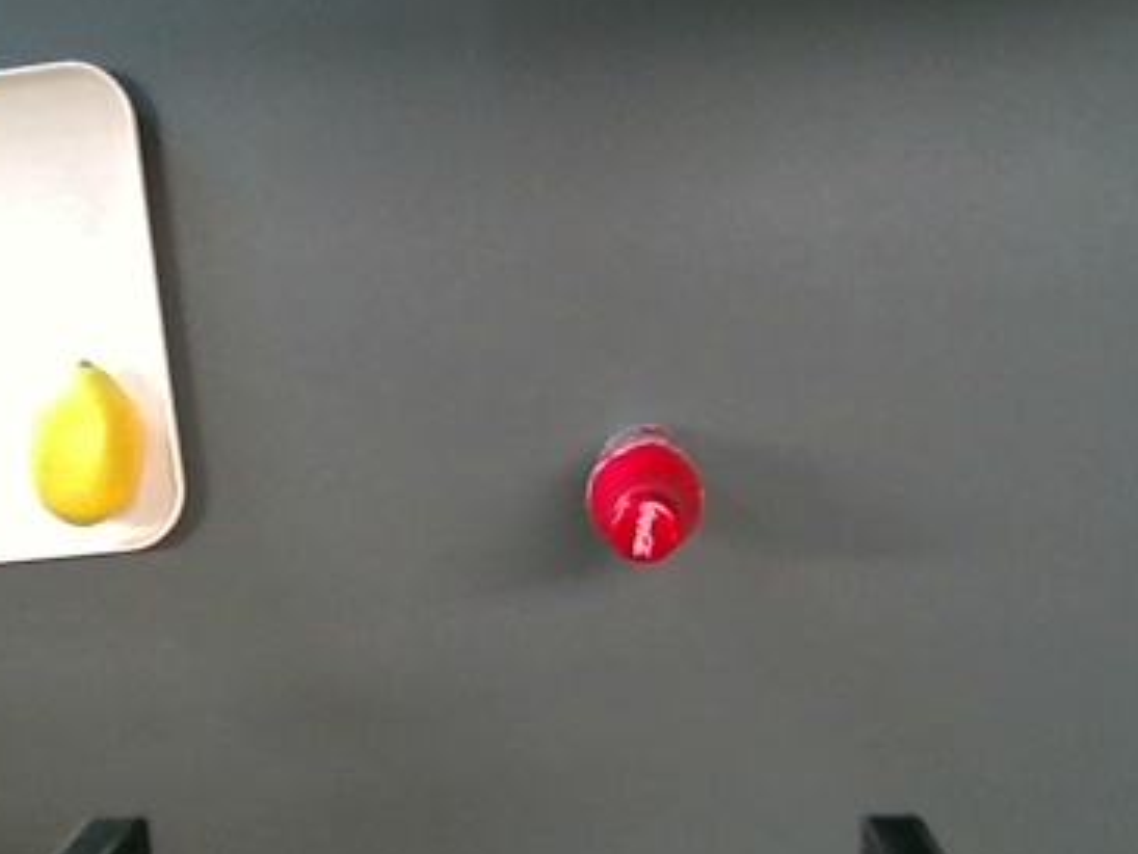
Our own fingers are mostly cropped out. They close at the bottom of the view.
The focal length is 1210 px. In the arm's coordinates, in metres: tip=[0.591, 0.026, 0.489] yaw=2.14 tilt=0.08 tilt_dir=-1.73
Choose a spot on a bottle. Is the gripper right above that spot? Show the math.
Bottle: pixel (640, 494)
Going straight down, the gripper lands at: (603, 484)
Gap right in the image ≈ 0.017 m
Gap up in the image ≈ -0.001 m
Image right, in the arm's axes = (cos(yaw), sin(yaw)) = (cos(2.14), sin(2.14)) = (-0.539, 0.842)
Image up, in the arm's axes = (-sin(yaw), cos(yaw)) = (-0.842, -0.539)
Move = gap right × image right + gap up × image up = 0.017 × (-0.539, 0.842) + (-0.001) × (-0.842, -0.539) = (-0.008, 0.015) m
New position = tip + move = (0.591, 0.026) + (-0.008, 0.015) = (0.583, 0.041) m
Distance to move = √((-0.008)² + 0.015²) = 0.017 m
Lined up (within 0.02 m)? 0.017 < 0.02, so yes
